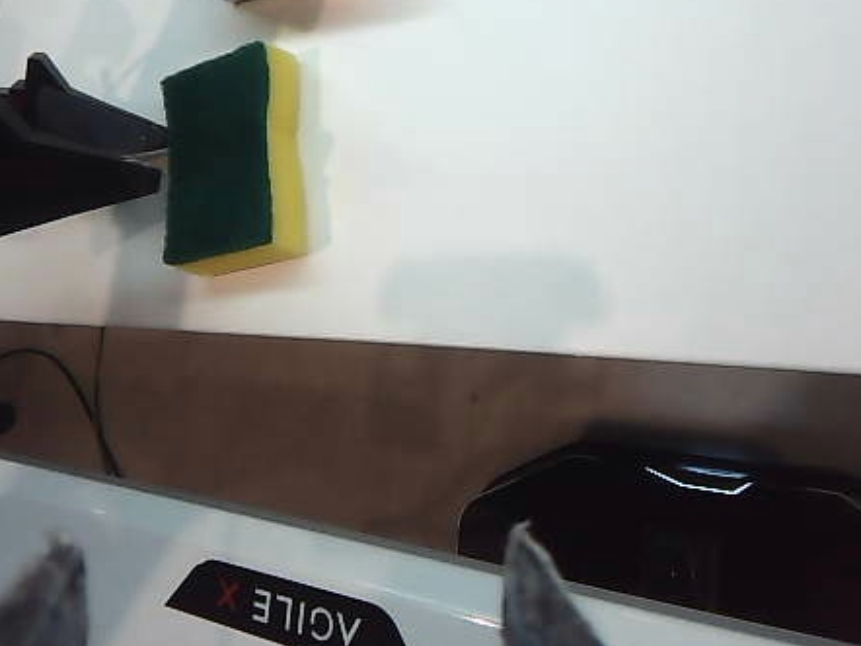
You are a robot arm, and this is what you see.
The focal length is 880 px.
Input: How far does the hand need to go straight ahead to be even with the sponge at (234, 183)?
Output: 30.2 cm
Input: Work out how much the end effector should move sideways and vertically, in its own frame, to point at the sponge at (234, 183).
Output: left: 6.8 cm and down: 13.2 cm
